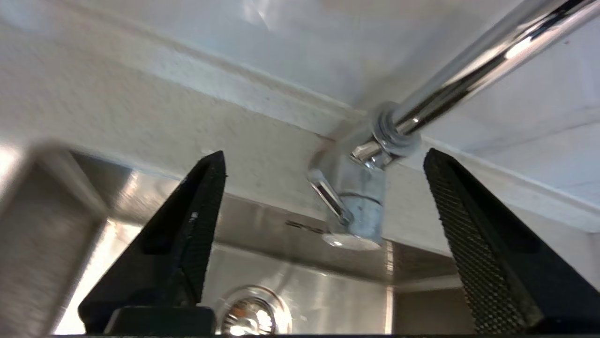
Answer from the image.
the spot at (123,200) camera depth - 0.34 m.
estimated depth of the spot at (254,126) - 0.31 m.
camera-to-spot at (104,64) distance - 0.28 m.
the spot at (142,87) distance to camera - 0.28 m.
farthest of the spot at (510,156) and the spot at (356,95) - The spot at (510,156).
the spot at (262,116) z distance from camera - 0.32 m.
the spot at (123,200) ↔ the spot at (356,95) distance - 0.28 m.
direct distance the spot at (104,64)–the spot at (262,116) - 0.15 m.
